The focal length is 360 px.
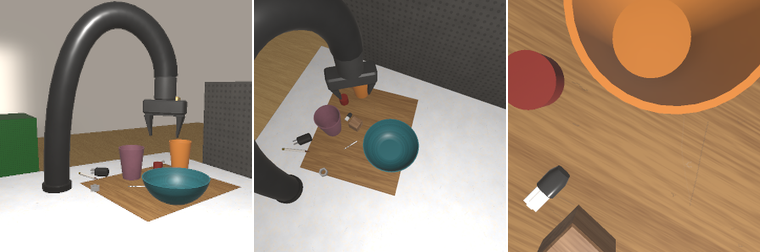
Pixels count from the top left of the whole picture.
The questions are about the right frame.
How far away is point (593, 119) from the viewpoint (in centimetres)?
24.5

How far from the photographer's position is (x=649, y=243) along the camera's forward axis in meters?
0.257

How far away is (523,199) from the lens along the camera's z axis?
0.250 m

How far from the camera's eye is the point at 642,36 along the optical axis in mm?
237

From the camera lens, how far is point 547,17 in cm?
23.7

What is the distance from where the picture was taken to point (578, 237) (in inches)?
8.50

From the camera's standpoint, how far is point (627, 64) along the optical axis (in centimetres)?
23.8

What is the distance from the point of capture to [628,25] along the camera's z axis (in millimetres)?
236
